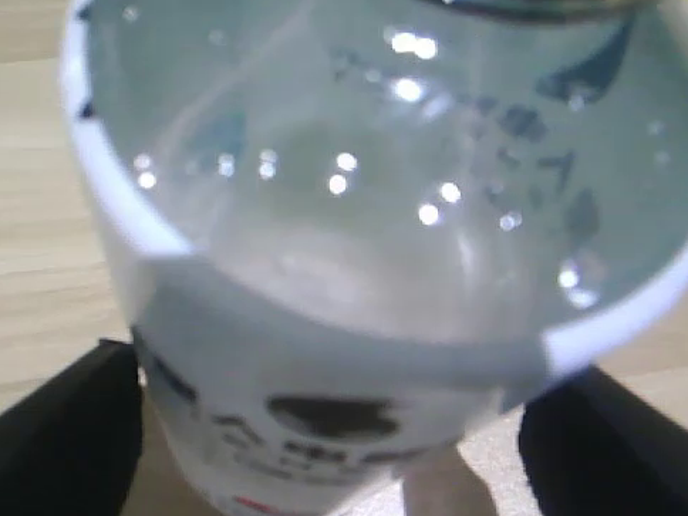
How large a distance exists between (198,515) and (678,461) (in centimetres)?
14.0

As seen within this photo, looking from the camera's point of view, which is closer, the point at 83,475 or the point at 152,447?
the point at 83,475

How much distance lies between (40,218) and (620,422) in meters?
0.191

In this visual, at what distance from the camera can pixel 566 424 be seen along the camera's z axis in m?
0.106

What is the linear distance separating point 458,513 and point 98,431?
4.84 inches

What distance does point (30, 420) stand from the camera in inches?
3.54

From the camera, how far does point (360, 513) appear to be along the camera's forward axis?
0.194m

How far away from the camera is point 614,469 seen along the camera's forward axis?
0.092 meters

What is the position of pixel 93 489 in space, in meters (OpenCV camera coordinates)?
(-0.036, 0.033, 0.102)

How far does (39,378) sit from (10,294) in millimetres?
29

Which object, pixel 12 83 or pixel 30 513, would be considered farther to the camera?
pixel 12 83

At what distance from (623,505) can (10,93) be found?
234 mm

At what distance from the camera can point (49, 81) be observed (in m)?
0.247

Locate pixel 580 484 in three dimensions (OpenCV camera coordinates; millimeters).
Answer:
(34, 32, 102)

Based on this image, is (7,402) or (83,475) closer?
(83,475)

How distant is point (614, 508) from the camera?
3.63 inches

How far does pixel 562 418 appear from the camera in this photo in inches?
4.25

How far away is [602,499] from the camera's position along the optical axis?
9.6cm

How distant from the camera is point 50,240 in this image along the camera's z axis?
222mm

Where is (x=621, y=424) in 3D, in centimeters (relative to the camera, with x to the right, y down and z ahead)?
(3.6, 2.2, 9.3)

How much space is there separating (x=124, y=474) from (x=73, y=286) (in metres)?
0.114
